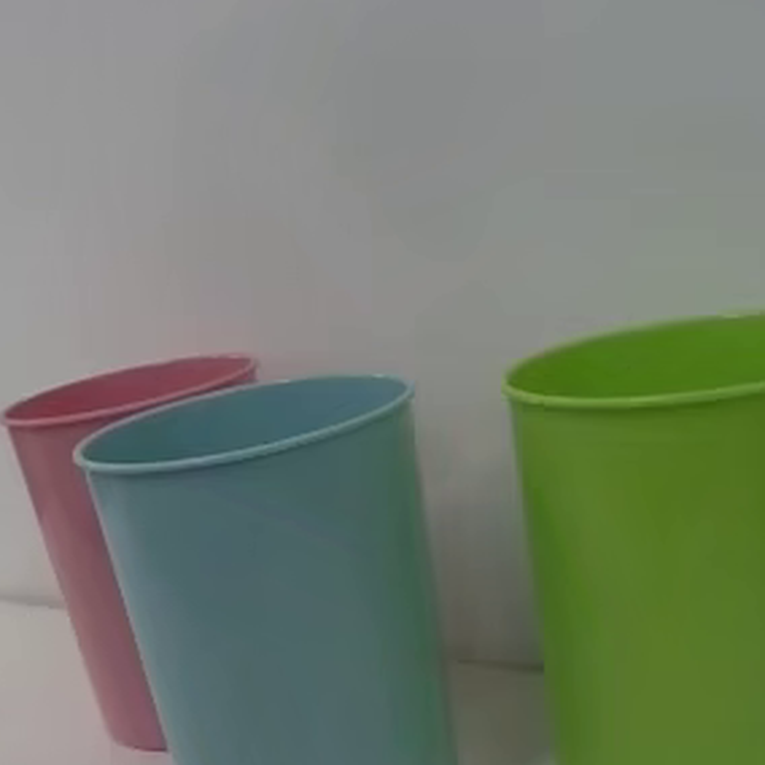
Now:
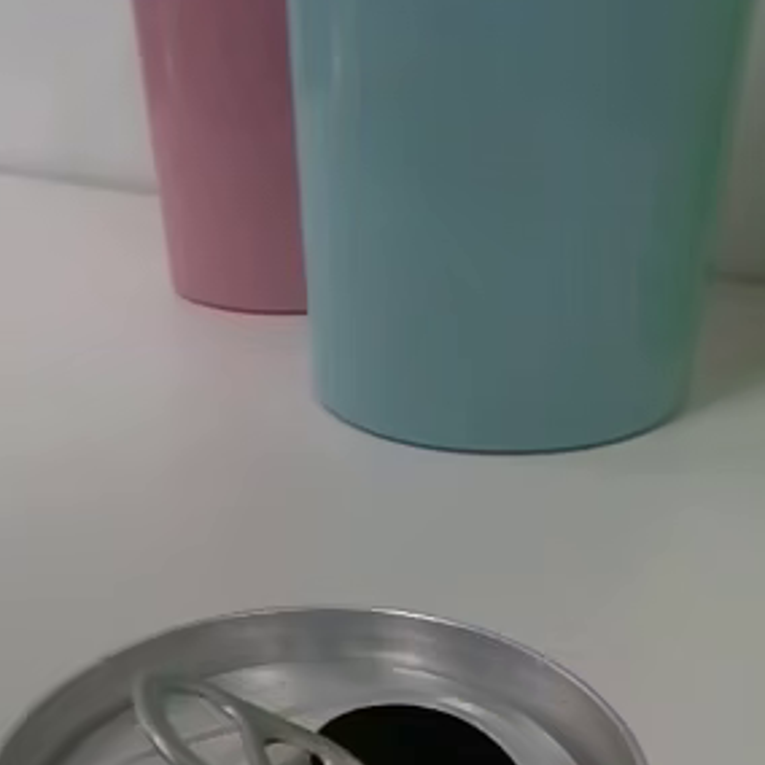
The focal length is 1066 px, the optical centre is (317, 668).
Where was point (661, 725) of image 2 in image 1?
out of view
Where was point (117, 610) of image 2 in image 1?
out of view
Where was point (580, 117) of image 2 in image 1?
[314, 685]
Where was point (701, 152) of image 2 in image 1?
[409, 678]
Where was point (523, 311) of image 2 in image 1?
out of view
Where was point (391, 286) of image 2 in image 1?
out of view
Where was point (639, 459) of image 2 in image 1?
out of view
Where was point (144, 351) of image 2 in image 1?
out of view
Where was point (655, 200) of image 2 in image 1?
[383, 716]
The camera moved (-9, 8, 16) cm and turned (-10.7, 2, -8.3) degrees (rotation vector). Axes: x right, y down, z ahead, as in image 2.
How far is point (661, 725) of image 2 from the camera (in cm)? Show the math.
Match in image 1: out of view, so can't triangulate
Depth ~ 24.7 cm
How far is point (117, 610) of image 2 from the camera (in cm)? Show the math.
Match in image 1: out of view, so can't triangulate
Depth ~ 29.9 cm
